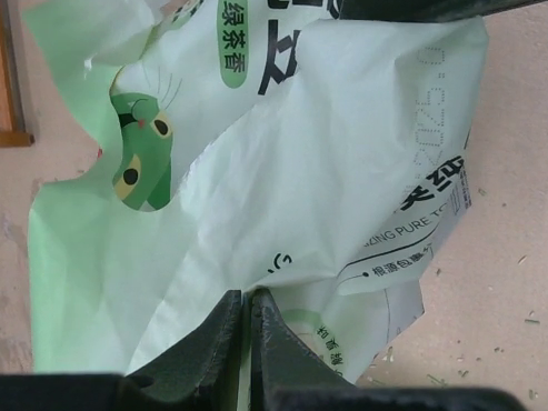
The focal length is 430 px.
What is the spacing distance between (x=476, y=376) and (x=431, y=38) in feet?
0.823

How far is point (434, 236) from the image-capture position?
14.7 centimetres

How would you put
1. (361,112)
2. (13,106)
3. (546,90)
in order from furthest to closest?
(13,106)
(546,90)
(361,112)

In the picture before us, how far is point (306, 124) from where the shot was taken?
0.401 ft

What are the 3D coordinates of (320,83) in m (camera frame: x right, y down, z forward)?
(0.012, -0.032, 0.116)

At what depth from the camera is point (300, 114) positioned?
0.123 meters

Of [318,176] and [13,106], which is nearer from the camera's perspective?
[318,176]

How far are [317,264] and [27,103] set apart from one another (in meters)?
0.318

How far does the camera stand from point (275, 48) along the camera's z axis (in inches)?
5.59

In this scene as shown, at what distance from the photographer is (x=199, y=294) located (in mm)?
149

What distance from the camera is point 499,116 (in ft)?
0.820

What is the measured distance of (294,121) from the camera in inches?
4.90

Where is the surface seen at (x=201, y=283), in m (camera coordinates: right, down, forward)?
(-0.025, 0.027, 0.148)

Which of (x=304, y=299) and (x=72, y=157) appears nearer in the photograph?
(x=304, y=299)

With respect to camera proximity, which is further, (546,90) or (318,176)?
(546,90)

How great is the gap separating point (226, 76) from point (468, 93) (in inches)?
3.25

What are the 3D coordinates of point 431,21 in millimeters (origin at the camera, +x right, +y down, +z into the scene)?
(37, -43, 103)

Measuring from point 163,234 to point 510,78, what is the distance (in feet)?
0.692

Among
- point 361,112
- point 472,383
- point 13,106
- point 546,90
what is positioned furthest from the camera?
point 13,106

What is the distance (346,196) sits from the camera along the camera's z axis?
0.121m

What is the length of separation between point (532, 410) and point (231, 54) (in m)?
0.285

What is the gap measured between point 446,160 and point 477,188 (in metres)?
0.163

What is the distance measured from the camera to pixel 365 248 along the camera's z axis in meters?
0.148
